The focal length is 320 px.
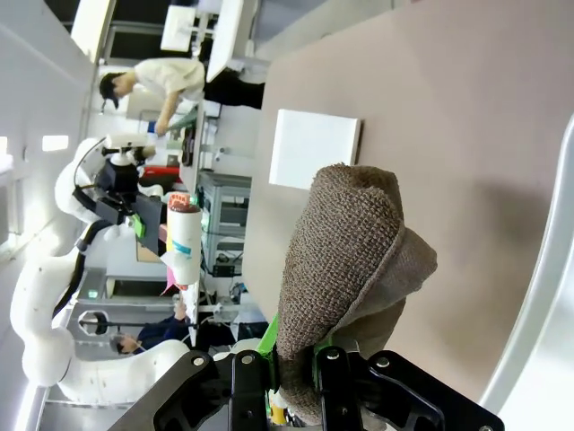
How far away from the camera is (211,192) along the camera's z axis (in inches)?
86.22

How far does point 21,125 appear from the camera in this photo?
89.97 inches

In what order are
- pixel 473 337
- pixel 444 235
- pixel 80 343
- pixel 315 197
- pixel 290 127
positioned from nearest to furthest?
pixel 315 197 < pixel 473 337 < pixel 444 235 < pixel 290 127 < pixel 80 343

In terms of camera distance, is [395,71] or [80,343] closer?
[395,71]

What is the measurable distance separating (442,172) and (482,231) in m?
0.075

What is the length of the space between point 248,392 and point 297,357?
0.079ft

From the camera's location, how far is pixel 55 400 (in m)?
2.484

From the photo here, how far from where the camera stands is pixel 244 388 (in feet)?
0.291

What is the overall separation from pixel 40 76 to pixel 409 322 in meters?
3.860

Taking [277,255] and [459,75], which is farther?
[277,255]

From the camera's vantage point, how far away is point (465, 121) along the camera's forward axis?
0.882ft

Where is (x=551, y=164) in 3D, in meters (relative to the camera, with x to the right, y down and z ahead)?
(0.202, -0.044, 0.189)

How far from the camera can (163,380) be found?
0.090 m

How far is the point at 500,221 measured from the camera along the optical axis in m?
0.235

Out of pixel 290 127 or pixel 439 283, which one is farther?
pixel 290 127

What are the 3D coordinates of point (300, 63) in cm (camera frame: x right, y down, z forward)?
(2.9, -32.5, 62.0)

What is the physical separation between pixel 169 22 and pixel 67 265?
4557 mm

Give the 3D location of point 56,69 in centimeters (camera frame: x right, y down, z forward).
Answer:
(-273.4, -181.2, 290.0)

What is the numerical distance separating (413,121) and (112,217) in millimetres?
480

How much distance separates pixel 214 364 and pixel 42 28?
3.738 meters

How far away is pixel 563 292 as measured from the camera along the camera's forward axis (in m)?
0.171

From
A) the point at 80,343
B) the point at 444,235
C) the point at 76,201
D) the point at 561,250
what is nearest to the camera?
the point at 561,250

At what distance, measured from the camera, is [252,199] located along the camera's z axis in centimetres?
85.2
